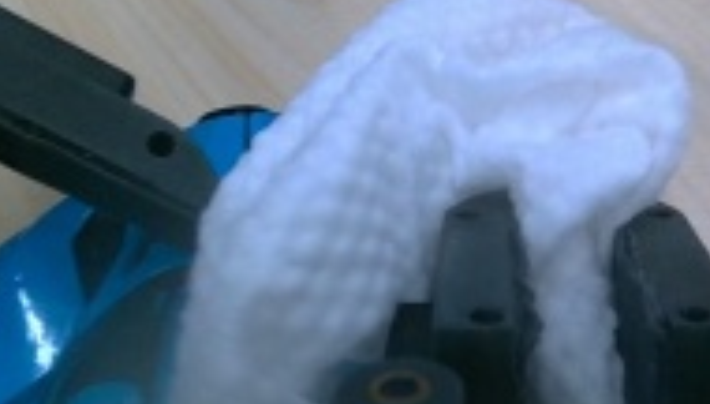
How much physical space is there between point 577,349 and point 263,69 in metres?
0.100

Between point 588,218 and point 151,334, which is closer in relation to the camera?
point 588,218

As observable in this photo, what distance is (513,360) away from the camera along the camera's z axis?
0.065 meters

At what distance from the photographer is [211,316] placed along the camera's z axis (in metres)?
0.079

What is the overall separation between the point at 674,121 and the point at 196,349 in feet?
0.167

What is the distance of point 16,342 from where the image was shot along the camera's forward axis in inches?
4.69

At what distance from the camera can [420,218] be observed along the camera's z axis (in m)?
0.081

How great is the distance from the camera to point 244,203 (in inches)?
3.23

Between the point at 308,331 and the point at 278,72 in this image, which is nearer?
the point at 308,331

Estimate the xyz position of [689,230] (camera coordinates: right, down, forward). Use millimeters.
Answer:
(32, 3, 75)

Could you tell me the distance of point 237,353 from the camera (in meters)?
0.077

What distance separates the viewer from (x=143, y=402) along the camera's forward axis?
101mm

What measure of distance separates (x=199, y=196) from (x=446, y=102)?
1.21 inches

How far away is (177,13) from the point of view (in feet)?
0.567

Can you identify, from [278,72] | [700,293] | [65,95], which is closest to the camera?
[700,293]

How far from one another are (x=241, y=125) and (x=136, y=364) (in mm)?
39

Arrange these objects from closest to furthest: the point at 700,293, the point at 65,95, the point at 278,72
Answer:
the point at 700,293 < the point at 65,95 < the point at 278,72

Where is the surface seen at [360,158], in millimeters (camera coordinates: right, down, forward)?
(1, -4, 80)

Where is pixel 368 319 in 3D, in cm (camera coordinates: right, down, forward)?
(0.1, 1.1, 7.8)

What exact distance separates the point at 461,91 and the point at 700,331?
3.5 centimetres

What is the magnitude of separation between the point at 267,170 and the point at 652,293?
3.9 centimetres

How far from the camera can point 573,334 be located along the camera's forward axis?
0.075m
